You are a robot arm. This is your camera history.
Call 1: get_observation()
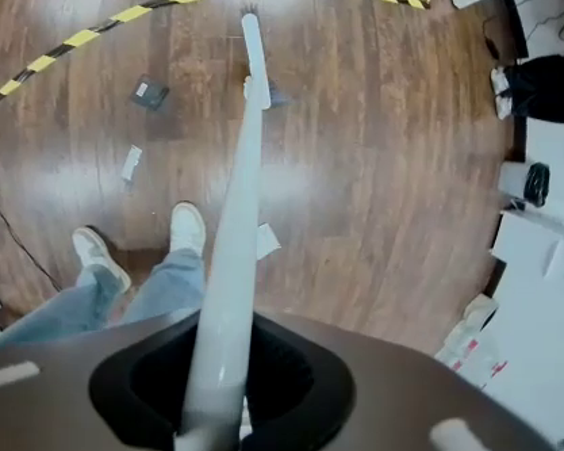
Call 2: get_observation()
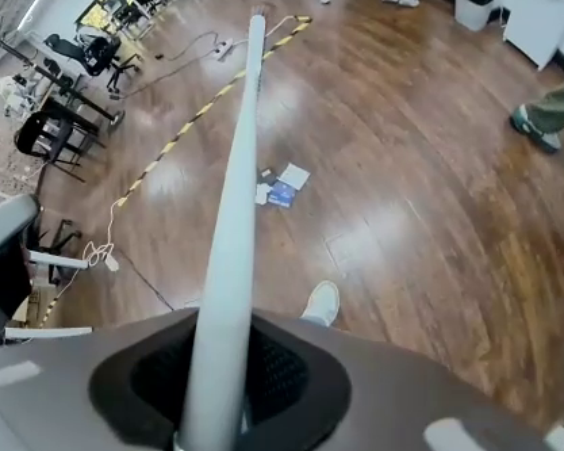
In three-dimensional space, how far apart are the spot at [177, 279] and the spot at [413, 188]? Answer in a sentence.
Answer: The distance from the spot at [177, 279] to the spot at [413, 188] is 106.4 cm.
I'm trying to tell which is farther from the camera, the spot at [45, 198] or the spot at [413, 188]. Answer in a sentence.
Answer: Of the two, the spot at [45, 198] and the spot at [413, 188], the farther is the spot at [45, 198].
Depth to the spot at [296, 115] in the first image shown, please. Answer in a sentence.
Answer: In camera coordinates, the spot at [296, 115] in the first image shown has a depth of 55.6 cm.
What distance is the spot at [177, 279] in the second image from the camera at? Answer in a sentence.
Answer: The spot at [177, 279] in the second image has a depth from the camera of 88.4 cm.
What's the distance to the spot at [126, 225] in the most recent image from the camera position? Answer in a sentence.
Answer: The photo places the spot at [126, 225] in the most recent image at a depth of 107.1 cm.
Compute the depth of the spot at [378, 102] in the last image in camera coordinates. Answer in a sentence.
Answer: The spot at [378, 102] in the last image lies at roughly 81.8 cm from the camera.
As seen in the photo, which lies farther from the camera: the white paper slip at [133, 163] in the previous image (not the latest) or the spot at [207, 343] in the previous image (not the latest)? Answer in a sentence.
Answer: Measured from the camera, the farther of the white paper slip at [133, 163] in the previous image (not the latest) and the spot at [207, 343] in the previous image (not the latest) is the white paper slip at [133, 163] in the previous image (not the latest).
